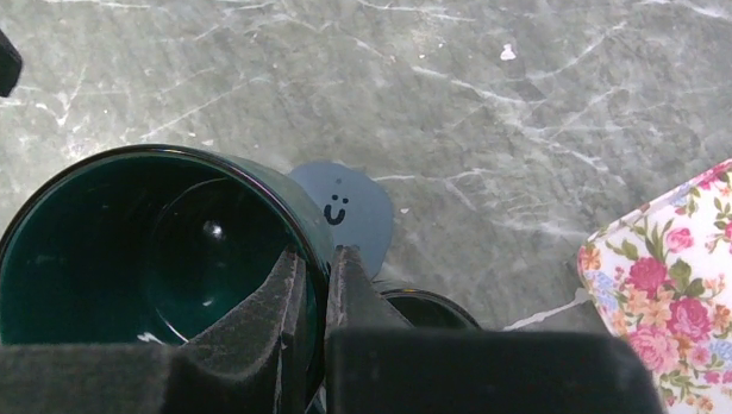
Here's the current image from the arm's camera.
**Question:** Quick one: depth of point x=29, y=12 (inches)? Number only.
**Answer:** 14.1

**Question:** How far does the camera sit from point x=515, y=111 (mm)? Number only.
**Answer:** 369

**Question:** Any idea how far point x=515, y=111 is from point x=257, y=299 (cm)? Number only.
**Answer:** 31.0

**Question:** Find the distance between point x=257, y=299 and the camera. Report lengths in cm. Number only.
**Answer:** 9.9

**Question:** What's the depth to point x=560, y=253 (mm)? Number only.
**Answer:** 362

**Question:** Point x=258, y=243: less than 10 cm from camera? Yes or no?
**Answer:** no

